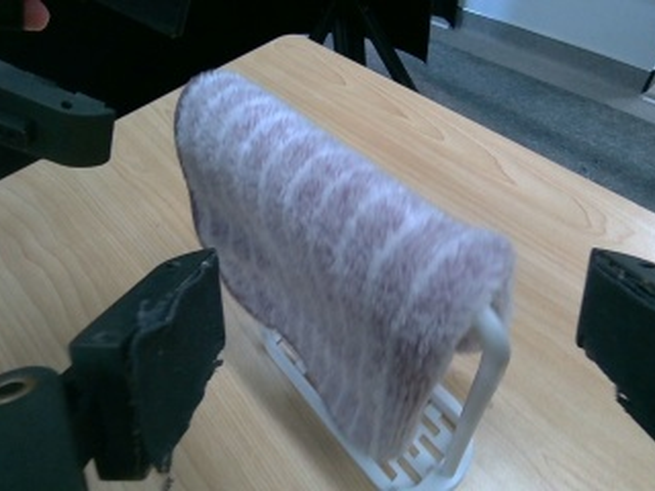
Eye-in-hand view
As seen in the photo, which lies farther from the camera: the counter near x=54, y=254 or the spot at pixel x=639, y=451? the counter near x=54, y=254
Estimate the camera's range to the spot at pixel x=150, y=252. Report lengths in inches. 15 in
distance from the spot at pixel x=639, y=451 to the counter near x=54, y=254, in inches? 18 in
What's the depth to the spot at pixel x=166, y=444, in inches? 3 in
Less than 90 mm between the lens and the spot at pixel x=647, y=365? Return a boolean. true
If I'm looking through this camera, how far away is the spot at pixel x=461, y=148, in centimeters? 41 cm
